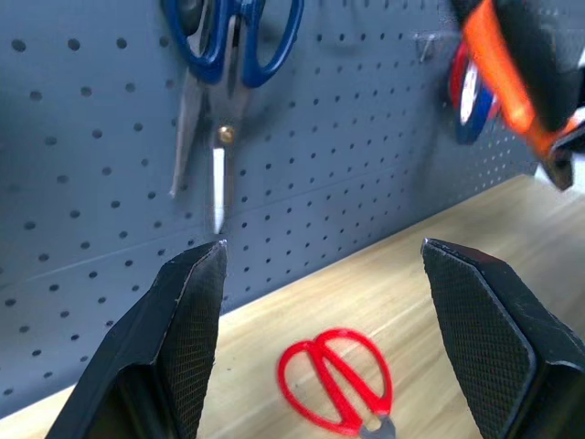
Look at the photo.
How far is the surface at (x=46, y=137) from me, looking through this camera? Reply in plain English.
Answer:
I'd estimate 209 millimeters.
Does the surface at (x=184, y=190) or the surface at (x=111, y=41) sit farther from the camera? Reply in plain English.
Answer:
Farther: the surface at (x=184, y=190)
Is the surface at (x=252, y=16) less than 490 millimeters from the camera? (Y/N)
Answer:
Y.
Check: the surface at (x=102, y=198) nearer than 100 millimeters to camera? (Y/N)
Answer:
N.
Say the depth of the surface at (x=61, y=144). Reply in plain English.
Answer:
Its depth is about 214 millimeters.
